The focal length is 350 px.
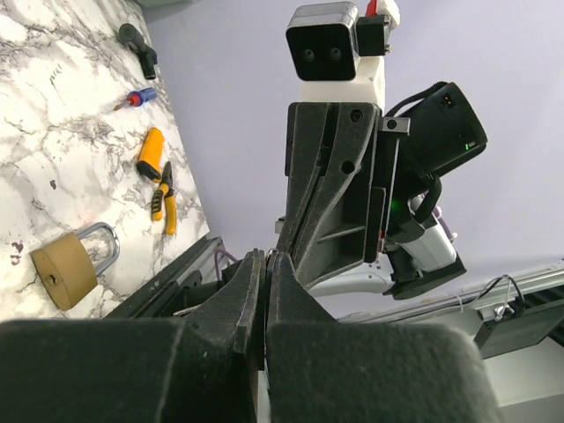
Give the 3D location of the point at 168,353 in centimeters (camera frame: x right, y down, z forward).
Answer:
(-1.1, 1.3, 3.3)

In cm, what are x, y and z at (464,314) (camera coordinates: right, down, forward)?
(42.7, 23.4, 81.4)

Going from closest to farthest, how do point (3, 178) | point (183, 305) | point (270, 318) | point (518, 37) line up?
point (270, 318), point (3, 178), point (183, 305), point (518, 37)

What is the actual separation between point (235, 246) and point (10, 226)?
1.907 feet

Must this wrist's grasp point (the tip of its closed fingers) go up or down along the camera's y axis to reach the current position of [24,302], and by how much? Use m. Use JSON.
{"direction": "down", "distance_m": 0.047}

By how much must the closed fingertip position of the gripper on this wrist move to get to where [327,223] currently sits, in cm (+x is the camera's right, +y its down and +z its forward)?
(3.1, -1.4, 4.9)

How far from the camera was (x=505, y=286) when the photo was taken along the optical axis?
29.24 inches

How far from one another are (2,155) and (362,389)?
347 mm

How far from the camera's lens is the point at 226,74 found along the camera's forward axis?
0.770 metres

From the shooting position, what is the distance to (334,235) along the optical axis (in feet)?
0.656

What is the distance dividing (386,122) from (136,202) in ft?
1.243

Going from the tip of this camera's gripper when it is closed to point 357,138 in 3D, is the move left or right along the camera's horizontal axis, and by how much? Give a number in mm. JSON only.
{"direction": "right", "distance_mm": 49}

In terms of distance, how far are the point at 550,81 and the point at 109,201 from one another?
2.893 feet

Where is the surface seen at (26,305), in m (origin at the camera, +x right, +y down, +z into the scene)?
(-0.198, 0.069, 0.262)

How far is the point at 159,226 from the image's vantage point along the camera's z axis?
536 millimetres

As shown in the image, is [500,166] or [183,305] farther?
[500,166]

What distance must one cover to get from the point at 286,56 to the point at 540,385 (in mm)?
3195

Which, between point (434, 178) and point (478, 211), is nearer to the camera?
point (434, 178)

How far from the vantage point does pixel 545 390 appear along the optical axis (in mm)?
2598

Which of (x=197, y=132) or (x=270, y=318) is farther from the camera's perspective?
(x=197, y=132)

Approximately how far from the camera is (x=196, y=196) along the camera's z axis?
0.757 metres

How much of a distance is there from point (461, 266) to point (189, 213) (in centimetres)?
49.1

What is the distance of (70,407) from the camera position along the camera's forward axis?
28mm

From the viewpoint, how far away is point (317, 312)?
0.265ft

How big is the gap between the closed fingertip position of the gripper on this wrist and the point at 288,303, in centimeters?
6.3

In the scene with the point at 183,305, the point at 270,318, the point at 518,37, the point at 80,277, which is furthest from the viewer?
the point at 518,37

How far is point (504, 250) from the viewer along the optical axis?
80.2cm
